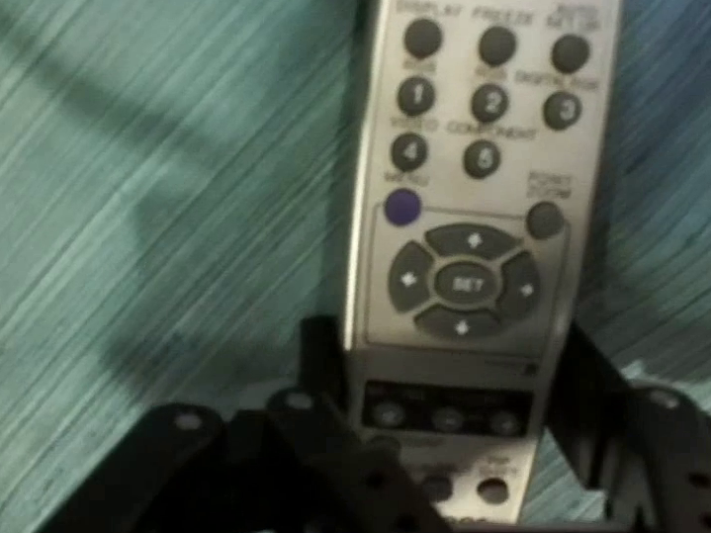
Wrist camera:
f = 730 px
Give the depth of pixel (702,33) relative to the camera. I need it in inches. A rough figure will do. I'd estimate 7 in.
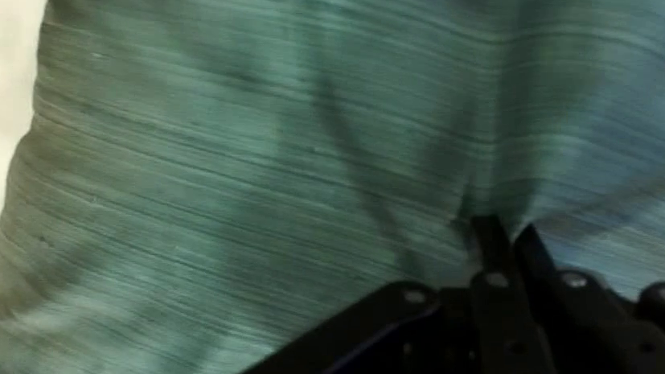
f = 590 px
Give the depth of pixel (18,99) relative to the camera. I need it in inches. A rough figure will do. I'd estimate 14 in.
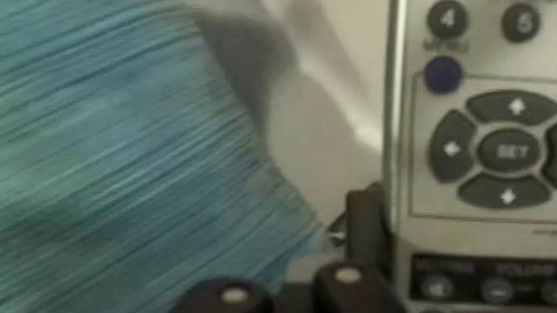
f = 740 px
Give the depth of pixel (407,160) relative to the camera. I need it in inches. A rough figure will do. I'd estimate 6 in.
